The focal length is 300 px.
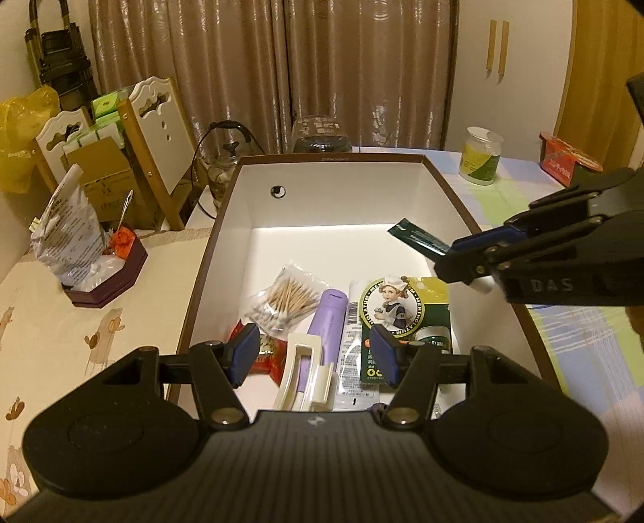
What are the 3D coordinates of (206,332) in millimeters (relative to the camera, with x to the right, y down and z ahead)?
(-86, 60, 220)

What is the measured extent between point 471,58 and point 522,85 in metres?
0.405

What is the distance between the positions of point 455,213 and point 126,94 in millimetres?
1230

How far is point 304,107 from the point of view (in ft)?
4.593

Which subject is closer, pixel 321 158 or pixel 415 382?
pixel 415 382

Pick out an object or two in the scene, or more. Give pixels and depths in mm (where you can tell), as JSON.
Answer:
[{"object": "green card pack", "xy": [403, 318], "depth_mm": 279}, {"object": "red box", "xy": [568, 161]}, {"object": "cream clip", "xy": [300, 376], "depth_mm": 256}, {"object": "green label", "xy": [481, 161], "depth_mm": 515}, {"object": "crumpled bag", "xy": [103, 274], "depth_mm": 691}, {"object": "purple tube", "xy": [328, 322], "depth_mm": 299}]

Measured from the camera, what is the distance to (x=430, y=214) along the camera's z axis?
0.370 meters

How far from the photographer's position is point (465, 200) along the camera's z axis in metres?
0.503

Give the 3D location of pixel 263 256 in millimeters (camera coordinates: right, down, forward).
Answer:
(-71, 1, 402)

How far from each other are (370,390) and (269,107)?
1.471 m

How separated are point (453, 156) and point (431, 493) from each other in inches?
28.47

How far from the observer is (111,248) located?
0.782 m

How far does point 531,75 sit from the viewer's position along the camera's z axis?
0.655m

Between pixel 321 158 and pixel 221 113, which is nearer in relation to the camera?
pixel 321 158

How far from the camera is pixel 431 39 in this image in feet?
3.646

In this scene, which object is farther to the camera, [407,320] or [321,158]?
[321,158]

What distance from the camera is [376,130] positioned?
1.511 metres

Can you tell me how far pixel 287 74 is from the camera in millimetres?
1270
